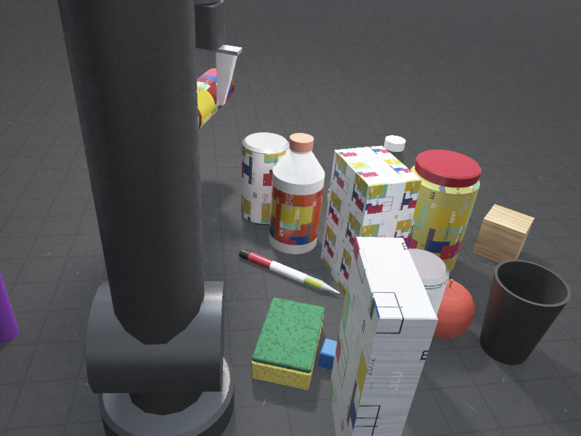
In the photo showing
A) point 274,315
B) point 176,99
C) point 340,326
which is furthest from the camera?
point 274,315

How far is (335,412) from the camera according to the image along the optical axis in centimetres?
44.4

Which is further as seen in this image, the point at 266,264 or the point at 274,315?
the point at 266,264

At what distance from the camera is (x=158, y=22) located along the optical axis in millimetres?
241

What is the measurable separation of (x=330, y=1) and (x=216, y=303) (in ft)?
8.11

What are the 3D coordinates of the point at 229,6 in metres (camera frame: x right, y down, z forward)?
(-0.277, -0.957, 2.200)

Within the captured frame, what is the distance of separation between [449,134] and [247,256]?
642 mm

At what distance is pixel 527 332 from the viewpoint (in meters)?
0.49

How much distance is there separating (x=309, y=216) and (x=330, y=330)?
0.517 ft

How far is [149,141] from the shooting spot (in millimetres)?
271

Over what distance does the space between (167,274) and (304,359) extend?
20.0 cm

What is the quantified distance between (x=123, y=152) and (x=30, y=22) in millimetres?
1741

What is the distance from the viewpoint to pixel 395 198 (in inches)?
20.79

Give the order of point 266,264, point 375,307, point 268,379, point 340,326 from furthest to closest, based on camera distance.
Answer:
1. point 266,264
2. point 268,379
3. point 340,326
4. point 375,307

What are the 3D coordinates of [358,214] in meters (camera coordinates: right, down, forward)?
(0.075, -0.004, 0.539)

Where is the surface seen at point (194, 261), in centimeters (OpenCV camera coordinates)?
(-6.8, 3.0, 34.2)

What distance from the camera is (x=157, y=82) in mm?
256

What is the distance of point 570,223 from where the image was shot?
789 millimetres

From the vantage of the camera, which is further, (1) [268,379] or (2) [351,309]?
(1) [268,379]

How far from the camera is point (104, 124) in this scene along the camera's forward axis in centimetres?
26.5

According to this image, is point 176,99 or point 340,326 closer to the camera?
point 176,99

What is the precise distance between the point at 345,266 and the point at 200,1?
0.37 m

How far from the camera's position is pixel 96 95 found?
0.26 metres
